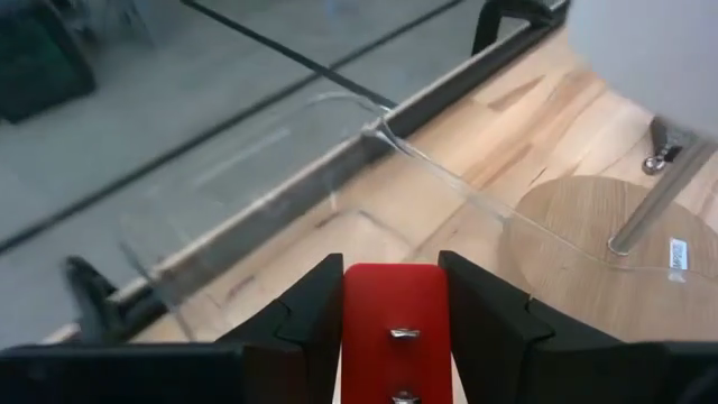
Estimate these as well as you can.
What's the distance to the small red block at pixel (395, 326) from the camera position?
~87 mm
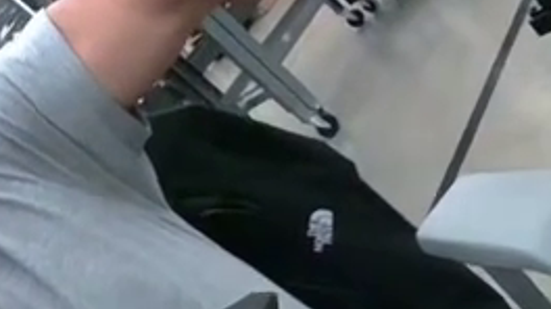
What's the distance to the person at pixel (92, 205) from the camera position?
~575 mm
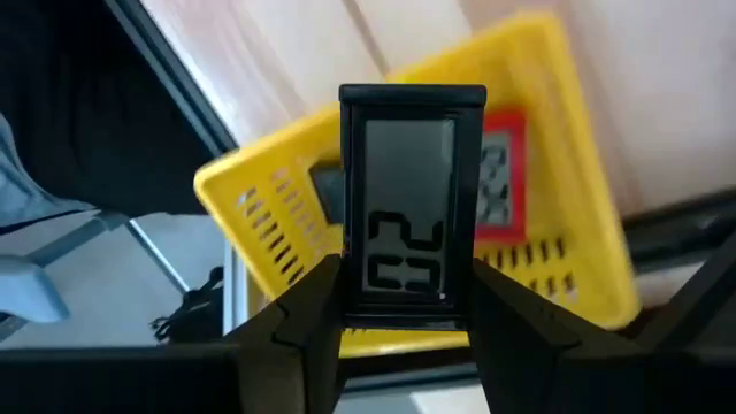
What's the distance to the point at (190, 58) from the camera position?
~203 mm
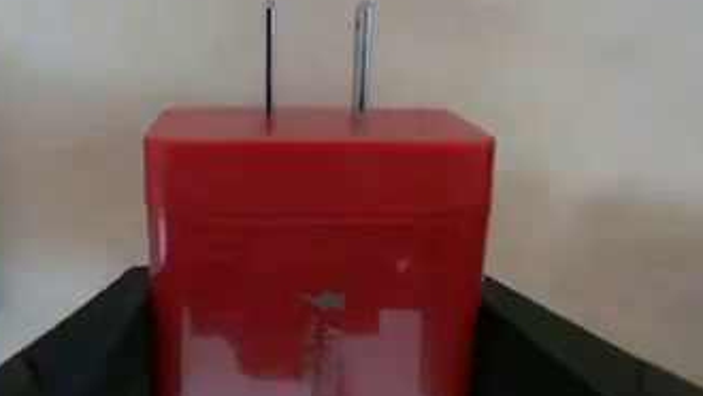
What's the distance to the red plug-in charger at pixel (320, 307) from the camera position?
~89 mm
